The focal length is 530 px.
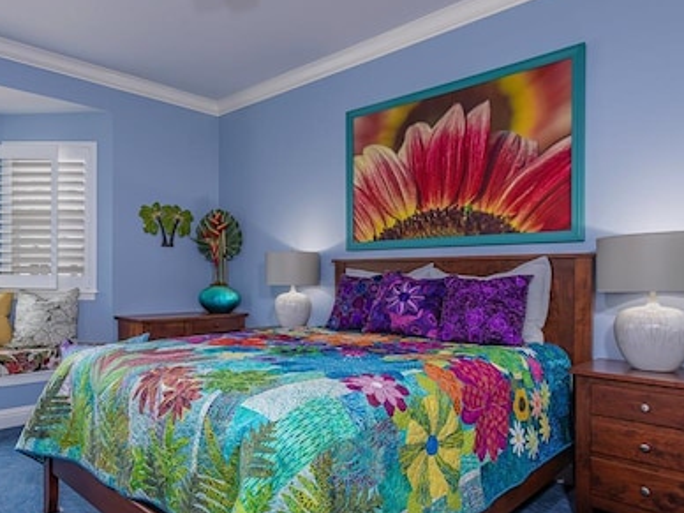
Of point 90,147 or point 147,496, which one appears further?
point 90,147

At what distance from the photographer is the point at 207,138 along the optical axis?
5.21 metres

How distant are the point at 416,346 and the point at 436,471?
0.92 m

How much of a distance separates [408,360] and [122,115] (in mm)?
3555

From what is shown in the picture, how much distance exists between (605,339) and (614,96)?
1.26 m

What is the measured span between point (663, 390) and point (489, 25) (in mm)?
2314

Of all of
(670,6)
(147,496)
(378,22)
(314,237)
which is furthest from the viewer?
(314,237)

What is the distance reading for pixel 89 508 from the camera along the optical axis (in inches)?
92.7

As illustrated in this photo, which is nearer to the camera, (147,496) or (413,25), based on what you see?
(147,496)

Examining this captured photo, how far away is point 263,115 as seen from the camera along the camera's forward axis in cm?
485

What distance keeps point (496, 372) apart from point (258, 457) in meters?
1.25

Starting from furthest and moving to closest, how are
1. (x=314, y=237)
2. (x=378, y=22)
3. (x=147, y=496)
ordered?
(x=314, y=237)
(x=378, y=22)
(x=147, y=496)

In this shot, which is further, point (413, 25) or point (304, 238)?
point (304, 238)

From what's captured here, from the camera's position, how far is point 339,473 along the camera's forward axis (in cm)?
139

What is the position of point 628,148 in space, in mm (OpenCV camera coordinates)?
(1418, -528, 3024)

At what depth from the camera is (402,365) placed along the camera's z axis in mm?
2049

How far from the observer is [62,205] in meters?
4.39

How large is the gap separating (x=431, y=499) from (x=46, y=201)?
13.4 feet

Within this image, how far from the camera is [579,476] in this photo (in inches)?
99.4

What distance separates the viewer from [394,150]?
3929 mm

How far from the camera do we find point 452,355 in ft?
7.78

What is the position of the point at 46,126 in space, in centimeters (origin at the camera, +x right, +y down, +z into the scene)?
(-257, -114, 442)

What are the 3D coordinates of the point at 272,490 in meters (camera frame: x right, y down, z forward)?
(-0.17, 0.58, 1.27)
